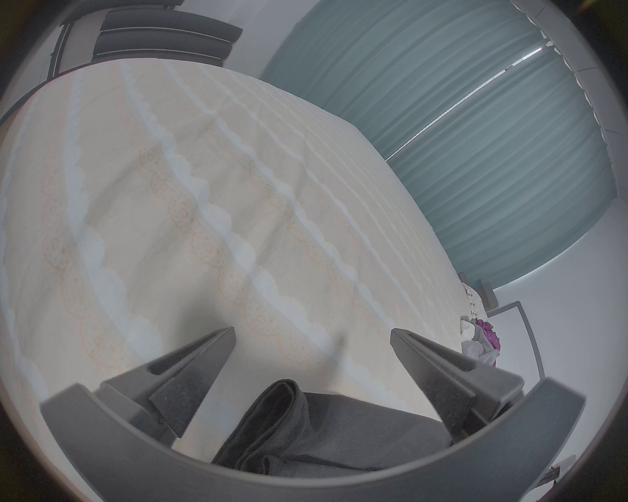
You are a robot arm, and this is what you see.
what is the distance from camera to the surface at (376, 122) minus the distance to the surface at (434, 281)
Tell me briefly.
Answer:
The surface at (376, 122) is 70.6 centimeters farther back.
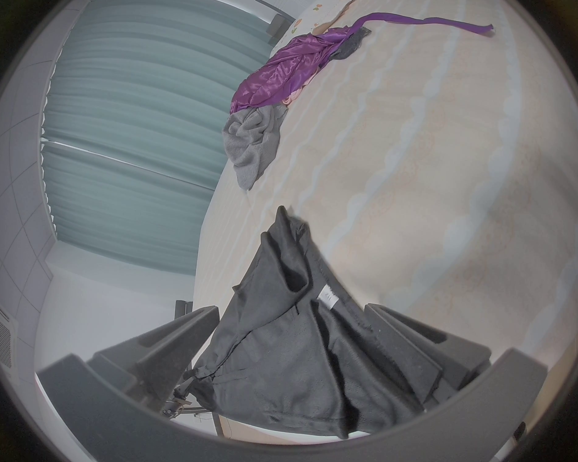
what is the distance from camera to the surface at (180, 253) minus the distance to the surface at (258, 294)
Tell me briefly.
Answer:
The surface at (180, 253) is 180.2 centimeters farther back.
